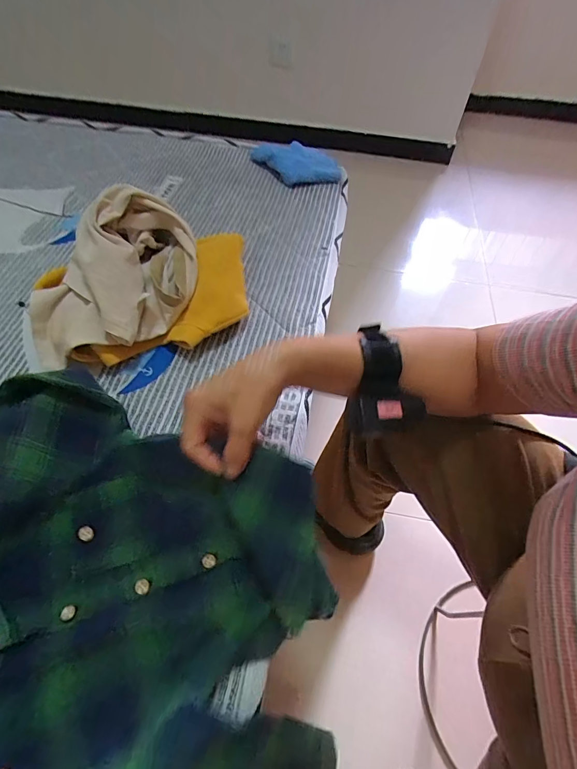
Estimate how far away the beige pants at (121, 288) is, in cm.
45.3
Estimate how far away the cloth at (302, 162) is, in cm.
76.6
